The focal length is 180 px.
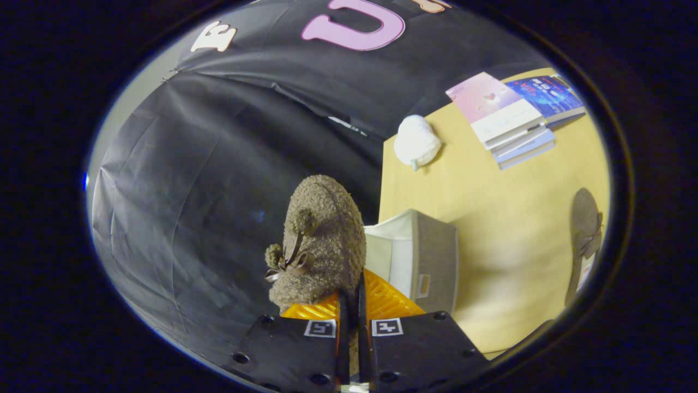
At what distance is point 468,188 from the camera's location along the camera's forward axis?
0.35 meters

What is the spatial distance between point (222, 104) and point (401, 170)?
2.373 ft

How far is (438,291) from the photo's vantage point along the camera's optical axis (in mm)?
231

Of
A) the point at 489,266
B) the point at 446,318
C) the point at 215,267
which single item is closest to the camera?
the point at 446,318

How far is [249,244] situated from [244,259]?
6.2cm

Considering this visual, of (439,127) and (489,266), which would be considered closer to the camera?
(489,266)

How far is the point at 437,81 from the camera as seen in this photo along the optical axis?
17.55 inches

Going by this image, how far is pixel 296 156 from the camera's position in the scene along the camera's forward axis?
59.9 cm

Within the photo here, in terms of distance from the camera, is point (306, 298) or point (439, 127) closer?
point (306, 298)

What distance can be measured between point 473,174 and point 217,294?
849mm

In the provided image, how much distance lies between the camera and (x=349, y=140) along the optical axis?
739mm

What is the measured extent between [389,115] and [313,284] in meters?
0.76

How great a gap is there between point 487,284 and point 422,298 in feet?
0.53

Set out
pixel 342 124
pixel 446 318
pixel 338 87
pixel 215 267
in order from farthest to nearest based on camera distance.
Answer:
pixel 342 124
pixel 338 87
pixel 215 267
pixel 446 318

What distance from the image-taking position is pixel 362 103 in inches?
24.19

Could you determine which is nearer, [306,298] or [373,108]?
[306,298]

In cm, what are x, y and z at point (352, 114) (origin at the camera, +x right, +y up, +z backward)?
(-0.6, 43.4, -67.7)

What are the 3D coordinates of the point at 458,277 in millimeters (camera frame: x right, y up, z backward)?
(213, -172, -288)

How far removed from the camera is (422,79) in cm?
46.0

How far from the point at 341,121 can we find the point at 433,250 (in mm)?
703

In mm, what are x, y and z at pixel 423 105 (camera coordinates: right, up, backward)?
(280, 453, -579)

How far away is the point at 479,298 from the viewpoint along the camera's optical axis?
0.750 feet

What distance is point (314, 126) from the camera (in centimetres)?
63.0
